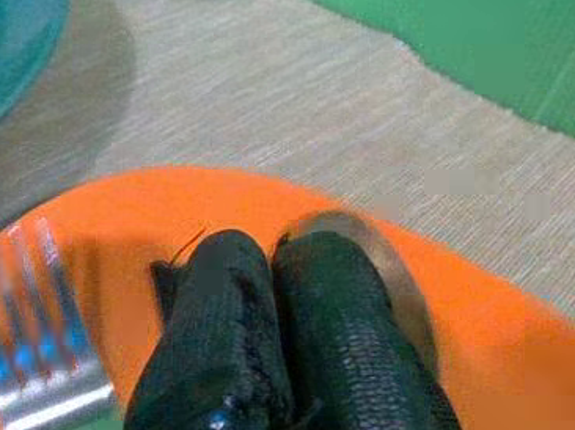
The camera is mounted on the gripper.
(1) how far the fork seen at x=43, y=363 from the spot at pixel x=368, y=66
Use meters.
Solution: Around 0.169 m
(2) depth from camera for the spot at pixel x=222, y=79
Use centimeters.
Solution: Around 23.4 cm
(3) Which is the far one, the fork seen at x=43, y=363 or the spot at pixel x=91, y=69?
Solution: The spot at pixel x=91, y=69
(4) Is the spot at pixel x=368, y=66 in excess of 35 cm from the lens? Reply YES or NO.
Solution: NO
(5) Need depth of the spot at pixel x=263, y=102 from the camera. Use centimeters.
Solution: Around 22.9 cm
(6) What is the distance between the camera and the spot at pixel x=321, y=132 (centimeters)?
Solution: Around 22.3 cm
